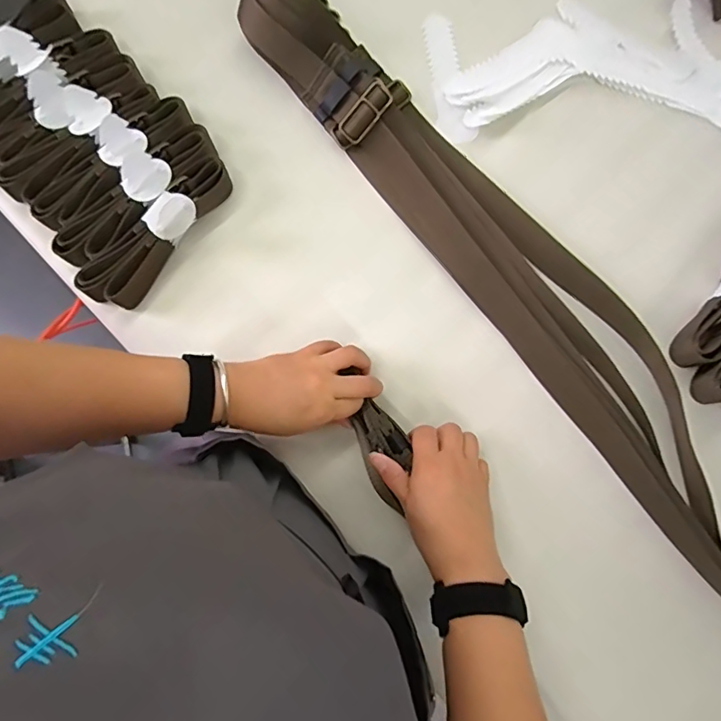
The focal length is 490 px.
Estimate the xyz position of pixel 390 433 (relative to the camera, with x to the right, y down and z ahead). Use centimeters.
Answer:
(2.7, 6.7, 45.8)

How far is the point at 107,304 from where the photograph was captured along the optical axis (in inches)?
20.07

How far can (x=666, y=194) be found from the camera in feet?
1.854

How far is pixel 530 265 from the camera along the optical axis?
21.29 inches

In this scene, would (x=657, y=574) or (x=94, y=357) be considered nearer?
(x=94, y=357)

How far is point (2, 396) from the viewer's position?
0.312 m

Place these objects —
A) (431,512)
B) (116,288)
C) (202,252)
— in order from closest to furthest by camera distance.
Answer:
(431,512), (116,288), (202,252)

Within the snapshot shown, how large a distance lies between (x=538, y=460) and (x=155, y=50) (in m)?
0.644

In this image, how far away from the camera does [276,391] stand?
0.420 m

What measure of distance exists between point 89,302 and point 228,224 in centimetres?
16.7

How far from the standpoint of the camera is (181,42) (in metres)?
0.585

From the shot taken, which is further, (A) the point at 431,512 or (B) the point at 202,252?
(B) the point at 202,252

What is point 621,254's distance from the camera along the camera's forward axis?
1.799 feet

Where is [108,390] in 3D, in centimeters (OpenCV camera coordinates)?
(-18.3, 2.1, 34.9)

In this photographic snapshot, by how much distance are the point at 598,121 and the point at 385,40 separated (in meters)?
0.275

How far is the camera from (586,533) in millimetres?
490

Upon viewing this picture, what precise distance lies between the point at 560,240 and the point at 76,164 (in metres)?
0.530

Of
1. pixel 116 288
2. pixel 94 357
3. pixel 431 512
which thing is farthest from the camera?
pixel 116 288

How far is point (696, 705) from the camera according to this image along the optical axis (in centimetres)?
46.1

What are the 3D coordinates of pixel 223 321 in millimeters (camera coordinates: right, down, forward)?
(-148, -42, 519)

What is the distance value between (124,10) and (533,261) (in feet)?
1.918

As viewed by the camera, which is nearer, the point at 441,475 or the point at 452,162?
the point at 441,475

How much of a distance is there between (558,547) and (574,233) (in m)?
0.337
